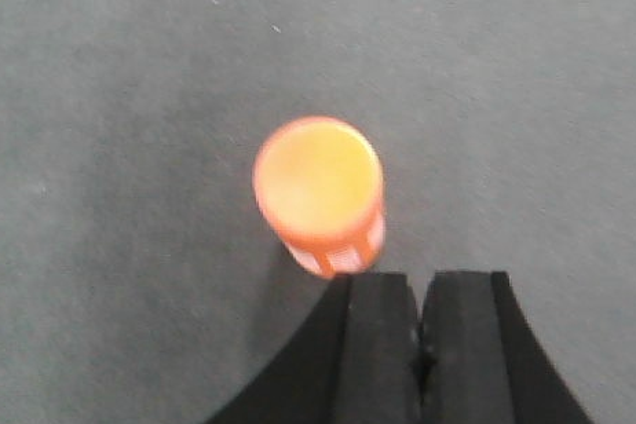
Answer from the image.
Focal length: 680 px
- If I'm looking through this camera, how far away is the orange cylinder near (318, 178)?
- Roughly 0.246 metres
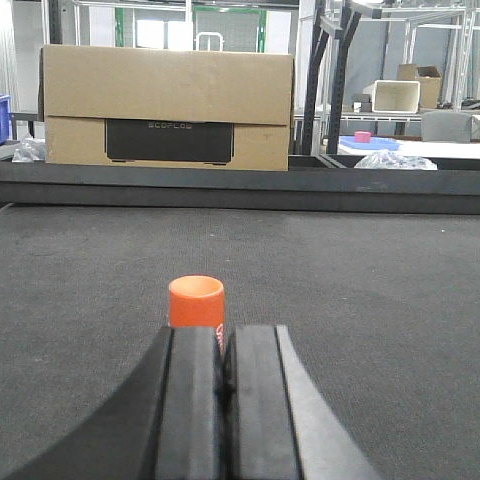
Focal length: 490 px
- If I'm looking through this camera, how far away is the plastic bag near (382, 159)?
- Roughly 1.599 metres
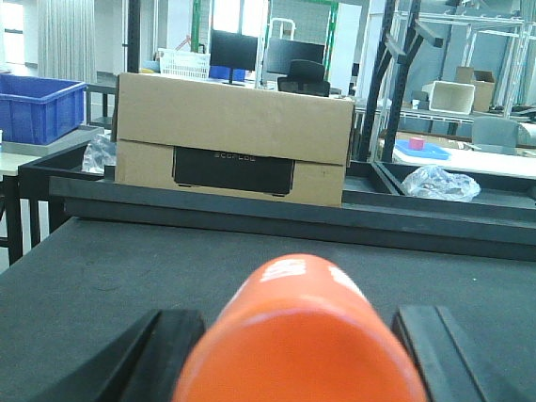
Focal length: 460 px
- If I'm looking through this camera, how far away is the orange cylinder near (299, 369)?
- Roughly 0.084 metres
